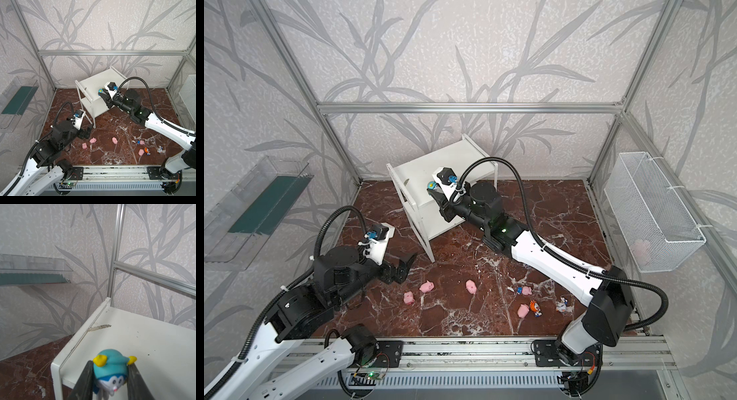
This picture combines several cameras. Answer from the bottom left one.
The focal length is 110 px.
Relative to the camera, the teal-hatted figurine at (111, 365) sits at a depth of 8.3 centimetres.
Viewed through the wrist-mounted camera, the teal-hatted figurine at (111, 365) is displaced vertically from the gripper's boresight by 1.1 centimetres up.
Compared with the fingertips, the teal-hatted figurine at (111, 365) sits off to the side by 0.3 centimetres to the right.
